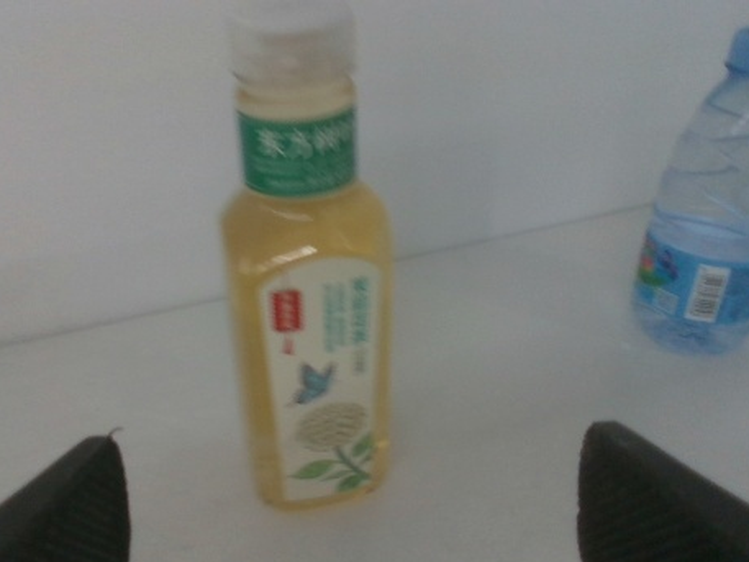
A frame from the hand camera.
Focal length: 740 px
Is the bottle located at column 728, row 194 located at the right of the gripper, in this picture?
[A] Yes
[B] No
[A]
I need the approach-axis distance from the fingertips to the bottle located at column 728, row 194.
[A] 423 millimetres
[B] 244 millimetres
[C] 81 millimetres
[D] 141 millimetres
[B]
